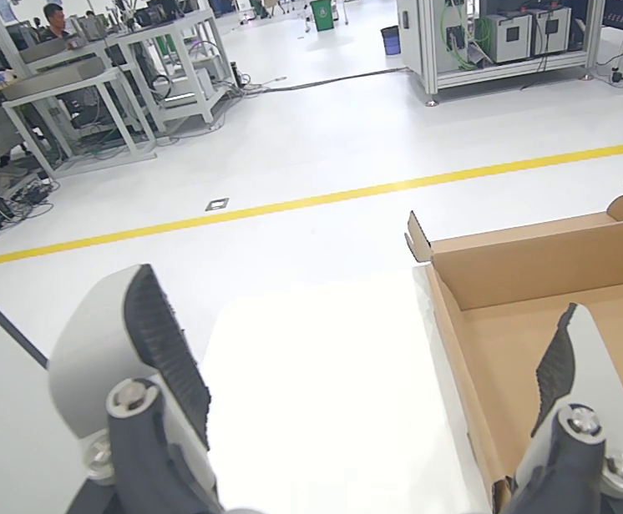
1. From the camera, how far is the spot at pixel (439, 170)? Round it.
2.1 m
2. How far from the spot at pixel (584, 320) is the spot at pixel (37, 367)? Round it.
0.7 m
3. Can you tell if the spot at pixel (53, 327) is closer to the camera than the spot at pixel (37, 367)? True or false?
False
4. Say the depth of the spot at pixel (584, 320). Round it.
0.1 m
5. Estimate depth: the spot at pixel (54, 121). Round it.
3.7 m
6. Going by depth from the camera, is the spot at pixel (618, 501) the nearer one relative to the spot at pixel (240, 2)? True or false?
True
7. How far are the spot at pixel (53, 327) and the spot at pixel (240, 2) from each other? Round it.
6.1 m
